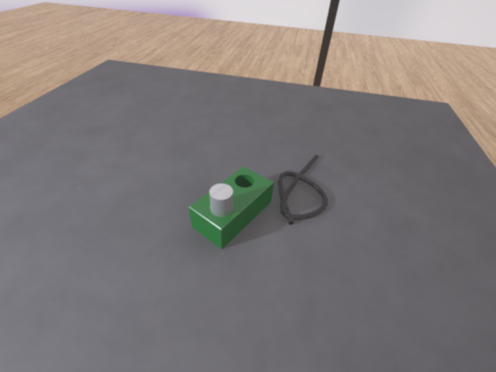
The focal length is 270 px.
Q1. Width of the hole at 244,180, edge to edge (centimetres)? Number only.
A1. 2.2

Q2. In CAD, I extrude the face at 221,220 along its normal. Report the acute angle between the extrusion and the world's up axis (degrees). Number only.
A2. 3

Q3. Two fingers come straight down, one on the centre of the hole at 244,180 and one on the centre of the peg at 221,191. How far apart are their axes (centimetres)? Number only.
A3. 4.7

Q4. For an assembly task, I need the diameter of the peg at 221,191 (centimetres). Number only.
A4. 2.2

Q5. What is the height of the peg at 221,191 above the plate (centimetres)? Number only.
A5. 2.3

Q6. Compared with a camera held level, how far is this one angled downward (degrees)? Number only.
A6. 43

